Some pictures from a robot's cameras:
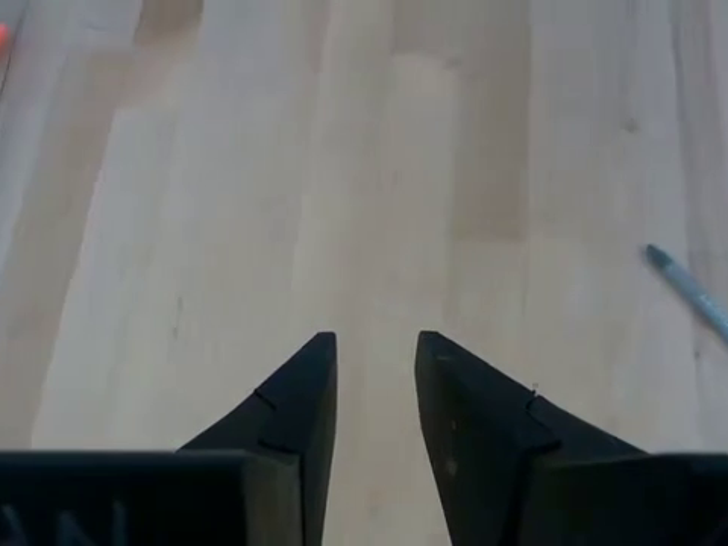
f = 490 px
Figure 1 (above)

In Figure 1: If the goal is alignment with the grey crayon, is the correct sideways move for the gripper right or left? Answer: right
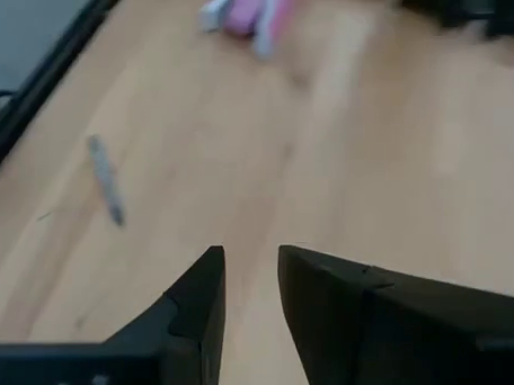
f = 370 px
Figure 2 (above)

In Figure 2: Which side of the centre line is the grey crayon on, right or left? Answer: left
